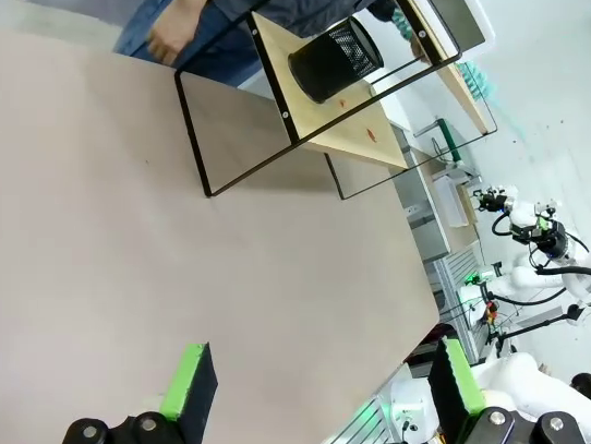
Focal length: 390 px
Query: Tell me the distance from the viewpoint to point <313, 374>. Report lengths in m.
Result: Its depth is about 0.569 meters.
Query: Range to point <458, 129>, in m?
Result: The camera is 3.460 meters from point <458, 129>.
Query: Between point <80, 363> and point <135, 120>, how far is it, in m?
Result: Somewhere around 0.321 meters.
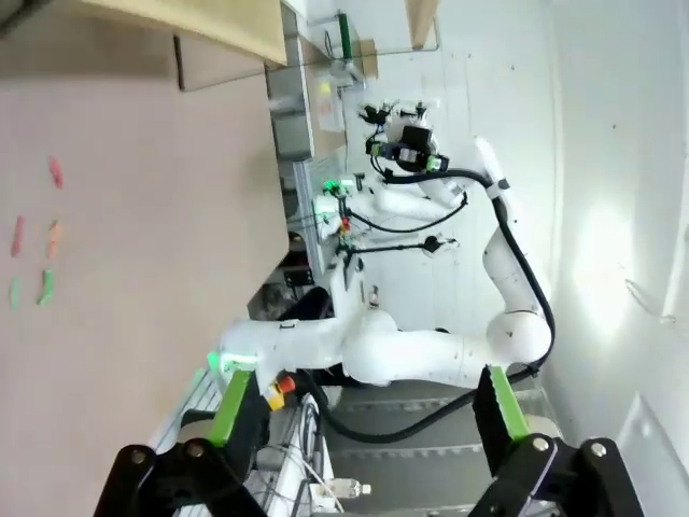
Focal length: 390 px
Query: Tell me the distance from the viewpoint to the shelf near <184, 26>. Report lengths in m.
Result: Its depth is about 0.205 meters.
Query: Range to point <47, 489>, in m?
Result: The camera is 0.218 meters from point <47, 489>.
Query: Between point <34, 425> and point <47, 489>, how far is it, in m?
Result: Somewhere around 0.057 meters.
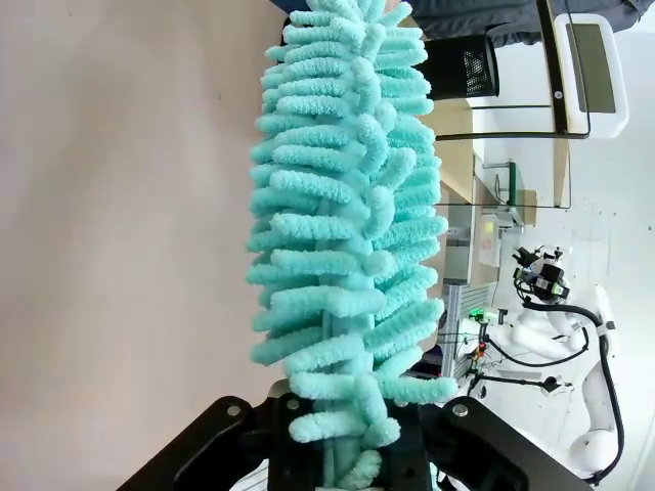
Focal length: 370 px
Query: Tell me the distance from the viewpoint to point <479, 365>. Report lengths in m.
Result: Its depth is about 2.658 meters.
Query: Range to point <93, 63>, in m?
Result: The camera is 0.249 meters from point <93, 63>.
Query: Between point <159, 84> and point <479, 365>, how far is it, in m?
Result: Somewhere around 2.851 meters.
